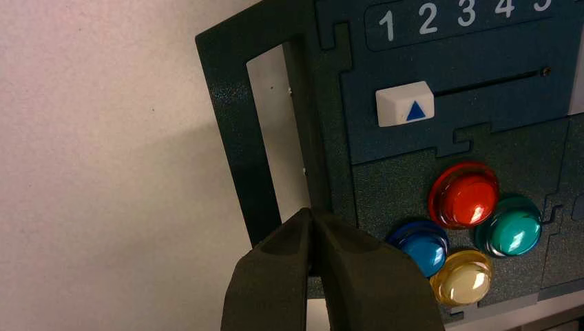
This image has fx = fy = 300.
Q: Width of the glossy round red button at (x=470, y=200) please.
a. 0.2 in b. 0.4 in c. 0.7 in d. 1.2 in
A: d
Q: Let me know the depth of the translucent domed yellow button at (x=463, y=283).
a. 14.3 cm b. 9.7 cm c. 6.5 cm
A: a
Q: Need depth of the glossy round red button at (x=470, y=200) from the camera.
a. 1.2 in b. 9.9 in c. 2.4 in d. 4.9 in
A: d
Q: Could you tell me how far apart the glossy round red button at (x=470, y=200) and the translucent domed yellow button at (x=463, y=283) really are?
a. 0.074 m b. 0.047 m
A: b
